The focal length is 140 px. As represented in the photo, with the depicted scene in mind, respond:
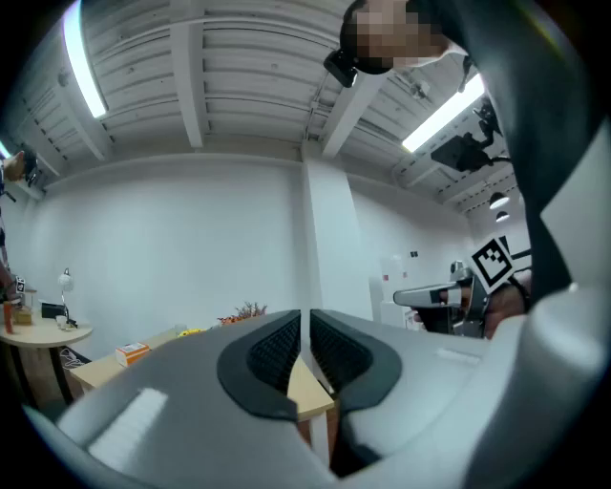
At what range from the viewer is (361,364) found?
0.056 metres

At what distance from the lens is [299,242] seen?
1510 mm

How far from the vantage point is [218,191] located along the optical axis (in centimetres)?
138.8

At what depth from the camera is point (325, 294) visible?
1.164 meters

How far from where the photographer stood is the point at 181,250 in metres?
1.108

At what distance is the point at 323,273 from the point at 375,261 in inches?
37.58

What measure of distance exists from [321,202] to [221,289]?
127.3 cm

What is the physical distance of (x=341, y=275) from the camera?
126.5cm

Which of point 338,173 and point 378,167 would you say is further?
point 378,167

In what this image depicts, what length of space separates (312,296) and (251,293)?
566 millimetres

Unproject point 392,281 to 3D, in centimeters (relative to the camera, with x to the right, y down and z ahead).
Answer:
(87.9, 39.1, 130.6)

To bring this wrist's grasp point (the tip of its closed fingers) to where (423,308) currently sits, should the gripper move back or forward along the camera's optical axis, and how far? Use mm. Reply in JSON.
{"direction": "forward", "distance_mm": 49}

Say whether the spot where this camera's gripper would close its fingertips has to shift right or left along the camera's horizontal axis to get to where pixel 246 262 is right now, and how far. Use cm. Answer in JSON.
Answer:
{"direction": "left", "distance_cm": 56.3}

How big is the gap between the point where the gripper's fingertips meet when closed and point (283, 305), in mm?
1287

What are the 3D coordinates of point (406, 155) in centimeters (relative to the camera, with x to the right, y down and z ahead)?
(187.3, -164.8, 212.6)

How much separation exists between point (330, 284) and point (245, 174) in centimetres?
154.9

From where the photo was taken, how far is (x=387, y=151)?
6.812 ft

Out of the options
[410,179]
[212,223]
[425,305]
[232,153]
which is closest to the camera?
[425,305]

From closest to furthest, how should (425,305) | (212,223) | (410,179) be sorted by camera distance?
(425,305), (212,223), (410,179)

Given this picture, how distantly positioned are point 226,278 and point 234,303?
232mm

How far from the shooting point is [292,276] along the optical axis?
1375mm

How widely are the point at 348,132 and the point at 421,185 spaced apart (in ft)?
9.545

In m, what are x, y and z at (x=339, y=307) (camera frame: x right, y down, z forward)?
(0.287, 0.558, 1.168)

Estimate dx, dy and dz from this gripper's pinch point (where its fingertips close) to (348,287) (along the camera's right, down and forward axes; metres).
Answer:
(0.383, 0.352, 1.145)

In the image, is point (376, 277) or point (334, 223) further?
point (376, 277)

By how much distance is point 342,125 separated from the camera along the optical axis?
132.8 cm

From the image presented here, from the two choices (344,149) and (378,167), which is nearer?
(344,149)
